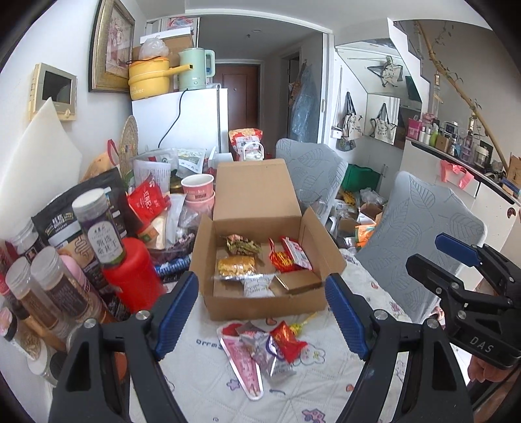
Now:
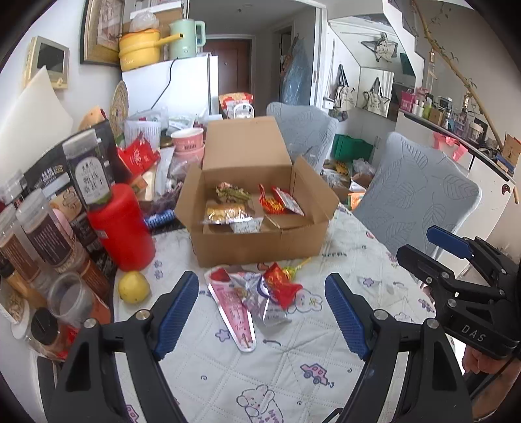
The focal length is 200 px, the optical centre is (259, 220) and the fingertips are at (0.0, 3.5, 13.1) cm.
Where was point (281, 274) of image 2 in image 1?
[288, 331]
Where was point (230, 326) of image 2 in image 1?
[240, 377]
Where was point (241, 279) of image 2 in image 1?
[251, 338]
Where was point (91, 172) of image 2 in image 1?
[103, 235]
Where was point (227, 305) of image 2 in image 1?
[238, 359]
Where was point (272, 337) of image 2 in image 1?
[277, 387]
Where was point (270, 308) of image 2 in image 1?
[277, 365]
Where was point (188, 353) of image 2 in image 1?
[202, 399]
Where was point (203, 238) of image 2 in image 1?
[215, 300]
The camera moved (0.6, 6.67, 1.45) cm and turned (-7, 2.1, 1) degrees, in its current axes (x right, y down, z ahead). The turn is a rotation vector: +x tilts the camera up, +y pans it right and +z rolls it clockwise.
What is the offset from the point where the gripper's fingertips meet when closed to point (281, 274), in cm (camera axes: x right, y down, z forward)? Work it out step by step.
Same point in image 1: (288, 331)
Lens distortion: too large to triangulate
Estimated depth: about 31.4 cm
Right of the camera: about 3.5 cm
Down from the camera: about 8.7 cm
Offset = (right, down, depth) - fingertips = (3.5, 8.7, 31.4) - (0.0, 3.5, 13.1) = (3.5, 5.2, 18.3) cm
Would closing now pinch that exact spot? no
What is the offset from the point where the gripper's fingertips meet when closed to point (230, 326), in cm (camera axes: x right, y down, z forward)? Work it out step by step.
Same point in image 1: (240, 377)
Lens distortion: too large to triangulate
Estimated depth: about 25.9 cm
Right of the camera: about -4.2 cm
Down from the camera: about 15.5 cm
Offset = (right, down, depth) - fingertips = (-4.2, 15.5, 25.9) - (0.0, 3.5, 13.1) = (-4.2, 12.0, 12.8) cm
Would closing now pinch that exact spot? no
